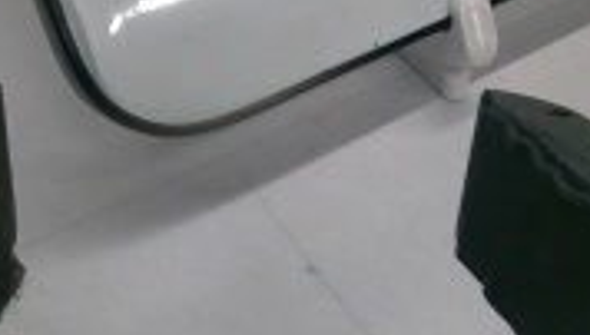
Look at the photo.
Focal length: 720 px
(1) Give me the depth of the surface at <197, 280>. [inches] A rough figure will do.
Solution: That's 7 in.
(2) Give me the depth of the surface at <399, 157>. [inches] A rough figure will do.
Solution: That's 9 in.
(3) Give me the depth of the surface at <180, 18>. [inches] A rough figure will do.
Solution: That's 7 in.
